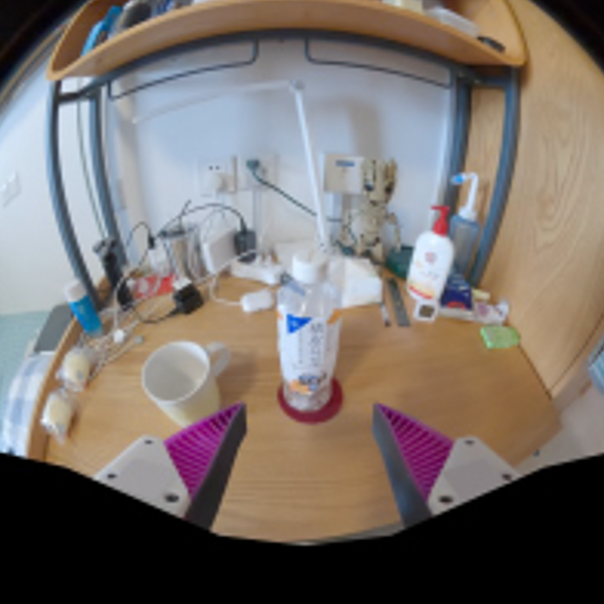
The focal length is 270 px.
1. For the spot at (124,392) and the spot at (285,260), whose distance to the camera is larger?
spot at (285,260)
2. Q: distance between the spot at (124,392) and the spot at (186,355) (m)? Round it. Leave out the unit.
0.15
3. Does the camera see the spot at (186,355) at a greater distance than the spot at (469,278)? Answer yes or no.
No.
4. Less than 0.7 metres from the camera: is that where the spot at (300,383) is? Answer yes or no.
Yes.
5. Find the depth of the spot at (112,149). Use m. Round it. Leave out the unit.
0.43
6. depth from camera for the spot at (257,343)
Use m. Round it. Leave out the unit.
0.42
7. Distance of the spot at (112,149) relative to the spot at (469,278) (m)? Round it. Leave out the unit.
0.89
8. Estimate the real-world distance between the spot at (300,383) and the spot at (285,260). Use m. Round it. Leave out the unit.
0.34
